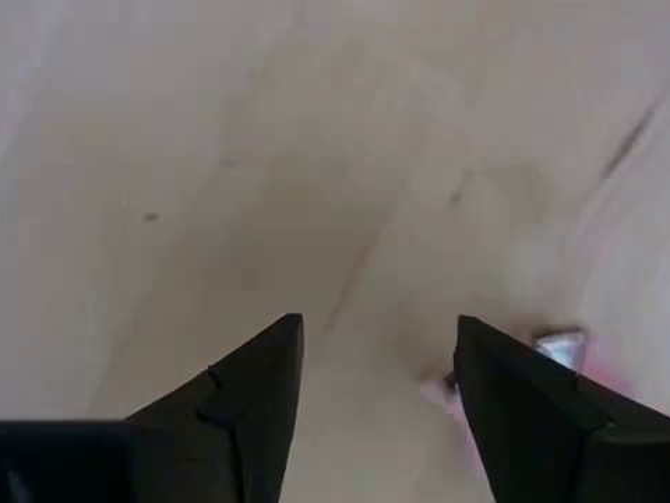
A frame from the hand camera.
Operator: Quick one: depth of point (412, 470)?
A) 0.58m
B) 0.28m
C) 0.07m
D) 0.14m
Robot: D
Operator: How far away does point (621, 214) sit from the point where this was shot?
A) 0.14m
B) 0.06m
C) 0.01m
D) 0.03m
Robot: A
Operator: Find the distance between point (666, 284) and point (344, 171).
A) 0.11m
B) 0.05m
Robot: A
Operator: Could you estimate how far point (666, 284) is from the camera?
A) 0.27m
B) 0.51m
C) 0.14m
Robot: C
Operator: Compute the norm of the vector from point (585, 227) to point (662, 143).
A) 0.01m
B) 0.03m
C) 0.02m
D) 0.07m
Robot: B
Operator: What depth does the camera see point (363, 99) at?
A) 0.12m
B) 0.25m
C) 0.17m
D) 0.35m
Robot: A
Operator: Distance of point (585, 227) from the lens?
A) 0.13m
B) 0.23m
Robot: A
